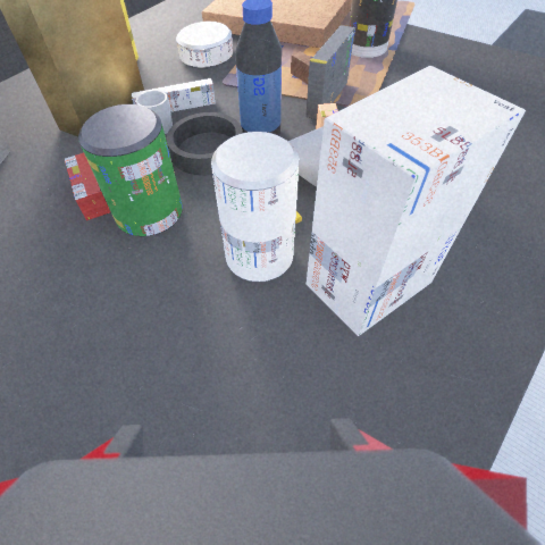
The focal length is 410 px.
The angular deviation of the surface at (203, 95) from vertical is 0 deg.
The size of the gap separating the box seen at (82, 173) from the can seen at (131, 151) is 0.007 m.
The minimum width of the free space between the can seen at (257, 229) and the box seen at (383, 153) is 0.022 m.
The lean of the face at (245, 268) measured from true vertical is 0 deg.
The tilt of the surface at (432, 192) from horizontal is 90 deg.
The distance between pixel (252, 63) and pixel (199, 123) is 0.114 m.
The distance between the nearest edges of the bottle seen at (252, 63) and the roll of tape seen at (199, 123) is 0.005 m.
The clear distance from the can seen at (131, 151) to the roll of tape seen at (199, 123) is 0.037 m.
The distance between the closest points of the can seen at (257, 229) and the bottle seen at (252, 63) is 0.146 m.
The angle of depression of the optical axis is 54 deg.
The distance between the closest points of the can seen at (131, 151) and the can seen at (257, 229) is 0.066 m.
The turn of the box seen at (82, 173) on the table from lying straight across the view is 64 deg.
